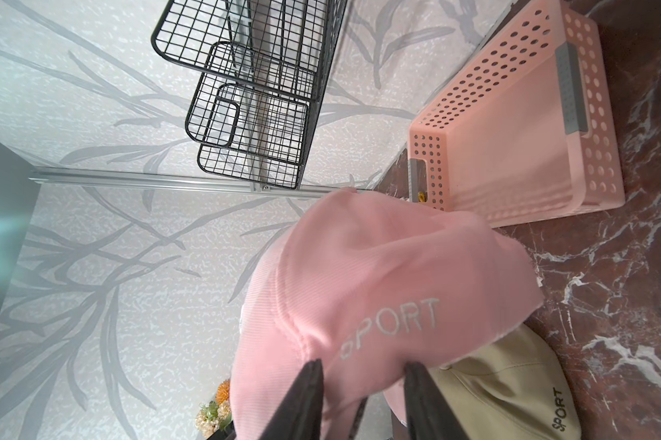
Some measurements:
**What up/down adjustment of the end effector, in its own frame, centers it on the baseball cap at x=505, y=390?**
21.6 cm down

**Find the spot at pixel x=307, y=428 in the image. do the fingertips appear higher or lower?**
higher

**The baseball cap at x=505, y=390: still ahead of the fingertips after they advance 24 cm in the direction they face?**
no

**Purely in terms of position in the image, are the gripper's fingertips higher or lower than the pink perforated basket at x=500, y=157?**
lower

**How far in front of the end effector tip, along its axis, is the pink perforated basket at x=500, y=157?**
about 34.4 cm

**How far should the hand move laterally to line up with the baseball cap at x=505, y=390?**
16.4 cm right

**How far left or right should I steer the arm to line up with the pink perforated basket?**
20.7 cm right

